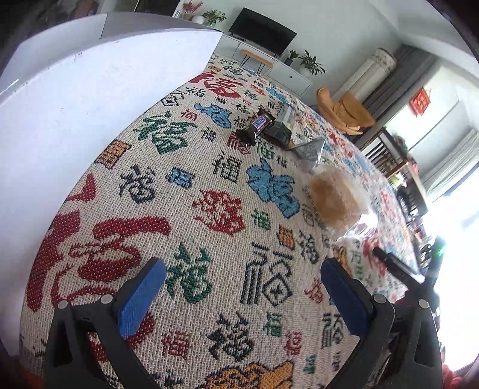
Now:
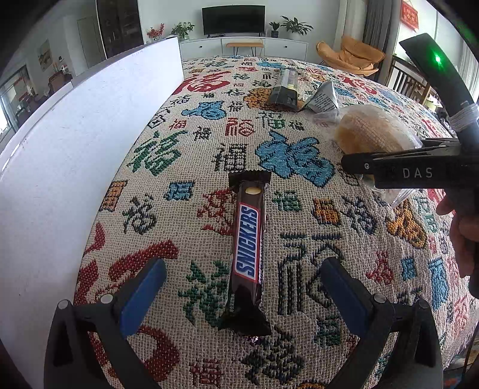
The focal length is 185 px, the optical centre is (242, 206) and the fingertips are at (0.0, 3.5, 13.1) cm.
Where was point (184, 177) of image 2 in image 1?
[187, 167]
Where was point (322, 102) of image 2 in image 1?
[309, 152]
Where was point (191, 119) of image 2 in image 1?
[202, 116]
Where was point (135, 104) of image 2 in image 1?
[163, 77]
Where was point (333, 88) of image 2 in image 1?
[323, 146]
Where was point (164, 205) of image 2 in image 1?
[165, 185]
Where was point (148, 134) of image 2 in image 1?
[159, 109]
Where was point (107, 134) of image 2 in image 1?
[135, 94]
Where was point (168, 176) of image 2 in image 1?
[172, 160]
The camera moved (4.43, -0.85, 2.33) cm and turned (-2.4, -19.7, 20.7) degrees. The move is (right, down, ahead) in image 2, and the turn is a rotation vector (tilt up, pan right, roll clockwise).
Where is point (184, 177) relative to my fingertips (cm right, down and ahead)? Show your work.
In image 1: (187, 167)
Lens distortion: small
Without the rotation = (187, 167) rotated by (2.4, 19.7, -20.7) degrees = (240, 171)
Shift in x = 240 − 184 = 56 px
Pixels from centre = 240 − 242 = -2 px
Depth = (focal length × move right − pixels from centre × move ahead) / shift = (185 × 4.43 − (-2) × 2.33) / 56 = (819.55 − (-4.66)) / 56 = 824.21 / 56 = 14.7 cm
Right of the camera ≈ -4.8 cm
Down from the camera ≈ -2.4 cm
Offset = (right, down, depth) − fingertips = (-4.8, -2.4, 14.7) − (0.0, 3.5, 13.1) = (-4.8, -5.9, 1.6) cm
Would closing now pinch that exact spot? no
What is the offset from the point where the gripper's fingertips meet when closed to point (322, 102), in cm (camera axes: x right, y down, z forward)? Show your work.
In image 1: (309, 152)
Lens distortion: too large to triangulate
Depth by eye ≈ 18.9 cm
Right of the camera ≈ 10.0 cm
Down from the camera ≈ -13.0 cm
Offset = (right, down, depth) − fingertips = (10.0, -13.0, 18.9) − (0.0, 3.5, 13.1) = (10.0, -16.5, 5.8) cm
Would closing now pinch that exact spot? no
